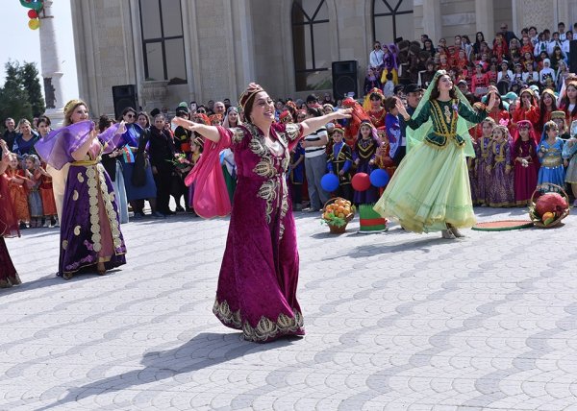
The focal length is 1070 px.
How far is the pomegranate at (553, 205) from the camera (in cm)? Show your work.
Edges: (534, 208), (567, 203)
True span: about 34.7 cm
Apparent span = sqrt((567 - 534)^2 + (208 - 203)^2) = 33 px
Depth = focal length * true span / apparent span = 1070 * 34.7 / 33 = 1125.1 cm
